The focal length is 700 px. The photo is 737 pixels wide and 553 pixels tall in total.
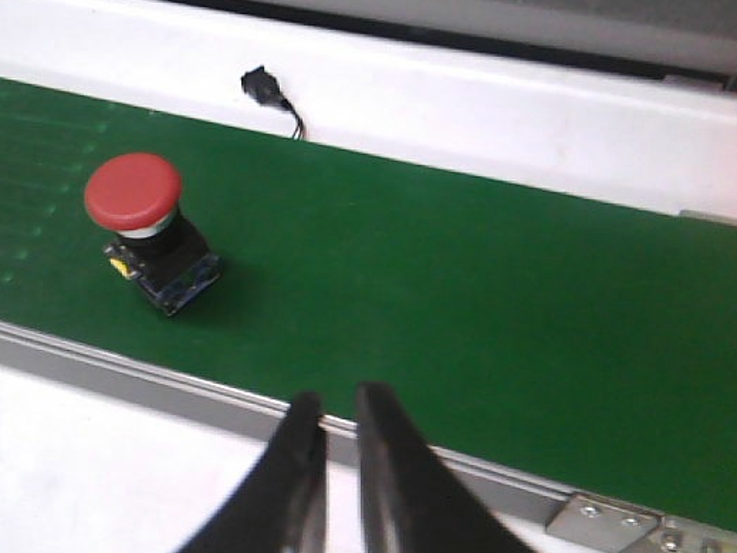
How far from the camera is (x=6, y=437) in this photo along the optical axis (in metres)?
0.37

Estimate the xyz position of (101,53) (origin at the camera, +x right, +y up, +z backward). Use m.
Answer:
(-0.203, 0.169, -0.520)

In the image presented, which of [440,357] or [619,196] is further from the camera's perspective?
[619,196]

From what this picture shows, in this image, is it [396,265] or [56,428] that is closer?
[396,265]

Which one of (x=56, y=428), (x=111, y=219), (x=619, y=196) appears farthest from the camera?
(x=619, y=196)

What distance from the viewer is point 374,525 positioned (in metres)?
0.07

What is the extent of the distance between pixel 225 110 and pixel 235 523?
446 millimetres

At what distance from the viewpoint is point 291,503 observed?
7.9 centimetres

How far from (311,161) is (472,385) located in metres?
0.15

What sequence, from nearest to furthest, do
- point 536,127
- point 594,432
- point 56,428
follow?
point 594,432 < point 56,428 < point 536,127

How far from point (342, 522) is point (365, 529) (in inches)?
0.74

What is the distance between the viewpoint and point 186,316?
0.32 meters

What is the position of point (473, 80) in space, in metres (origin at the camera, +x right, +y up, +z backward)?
(0.075, 0.140, -0.499)

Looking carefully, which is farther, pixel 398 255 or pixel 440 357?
pixel 398 255

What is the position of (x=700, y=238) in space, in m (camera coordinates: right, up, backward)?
(0.158, 0.019, -0.345)

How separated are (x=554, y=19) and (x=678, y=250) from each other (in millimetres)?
214

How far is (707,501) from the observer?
28.2cm

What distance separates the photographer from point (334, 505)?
0.09 m

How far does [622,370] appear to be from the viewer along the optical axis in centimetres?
31.0

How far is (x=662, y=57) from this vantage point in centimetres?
48.7

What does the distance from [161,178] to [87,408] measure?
17.0cm

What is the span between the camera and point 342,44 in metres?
0.52
